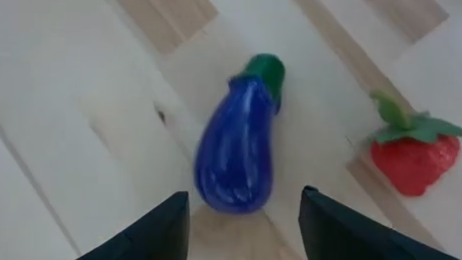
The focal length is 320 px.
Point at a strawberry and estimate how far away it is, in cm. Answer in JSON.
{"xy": [415, 145], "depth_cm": 12.8}
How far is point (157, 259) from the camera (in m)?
0.07
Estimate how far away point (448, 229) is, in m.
0.14
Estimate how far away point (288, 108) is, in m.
0.16
